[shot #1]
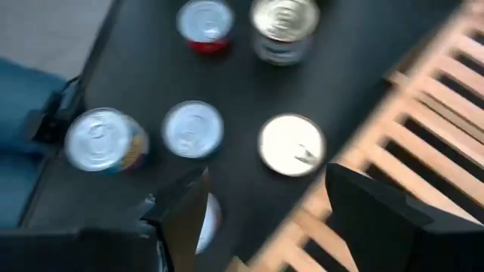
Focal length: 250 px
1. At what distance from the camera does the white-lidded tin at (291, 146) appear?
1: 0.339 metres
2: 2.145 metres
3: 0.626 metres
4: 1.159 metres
1
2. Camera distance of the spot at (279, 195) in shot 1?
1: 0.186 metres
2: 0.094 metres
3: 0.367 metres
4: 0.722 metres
3
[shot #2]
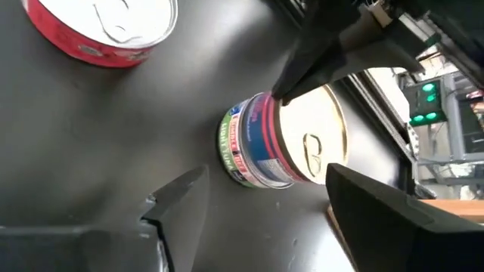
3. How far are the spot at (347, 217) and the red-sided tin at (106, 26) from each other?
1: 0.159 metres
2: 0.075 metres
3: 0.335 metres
1
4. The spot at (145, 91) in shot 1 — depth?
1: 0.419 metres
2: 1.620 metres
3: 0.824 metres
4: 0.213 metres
1
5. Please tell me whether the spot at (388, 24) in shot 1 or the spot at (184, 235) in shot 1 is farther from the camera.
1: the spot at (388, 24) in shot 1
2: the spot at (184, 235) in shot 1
1
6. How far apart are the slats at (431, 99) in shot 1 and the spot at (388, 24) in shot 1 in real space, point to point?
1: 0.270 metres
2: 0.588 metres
1
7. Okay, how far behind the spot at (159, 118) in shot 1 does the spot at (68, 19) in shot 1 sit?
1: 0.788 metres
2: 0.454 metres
1
